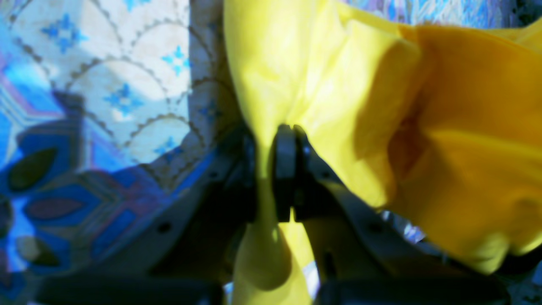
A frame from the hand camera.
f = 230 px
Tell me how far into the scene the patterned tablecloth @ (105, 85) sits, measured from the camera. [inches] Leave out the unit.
3.3

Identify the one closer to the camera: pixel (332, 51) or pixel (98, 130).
pixel (98, 130)

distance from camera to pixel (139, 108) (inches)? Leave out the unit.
3.7

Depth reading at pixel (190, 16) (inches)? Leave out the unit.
3.9

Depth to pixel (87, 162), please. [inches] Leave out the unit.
3.4

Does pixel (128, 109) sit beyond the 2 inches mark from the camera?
yes

